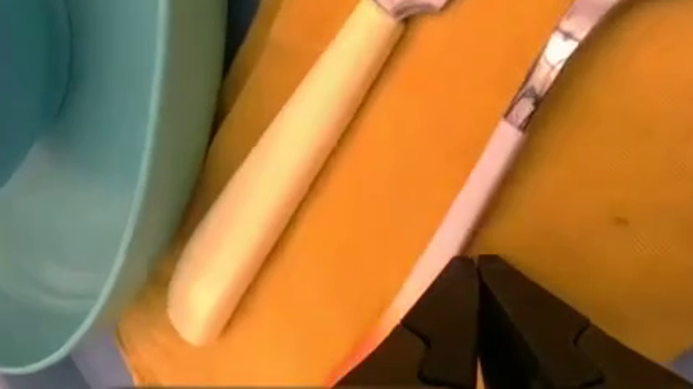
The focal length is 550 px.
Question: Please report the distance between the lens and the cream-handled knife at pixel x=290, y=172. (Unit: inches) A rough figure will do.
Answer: Its depth is about 5 inches.

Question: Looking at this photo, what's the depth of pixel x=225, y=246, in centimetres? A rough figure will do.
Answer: Depth: 16 centimetres.

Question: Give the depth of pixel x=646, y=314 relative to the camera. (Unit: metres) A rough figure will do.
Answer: Estimated at 0.10 metres.

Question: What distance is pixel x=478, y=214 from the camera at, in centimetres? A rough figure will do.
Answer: Around 11 centimetres.

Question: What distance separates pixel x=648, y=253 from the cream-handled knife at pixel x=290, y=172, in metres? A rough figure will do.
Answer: 0.08 metres or so.

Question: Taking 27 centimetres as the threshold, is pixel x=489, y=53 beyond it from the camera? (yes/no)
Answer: no

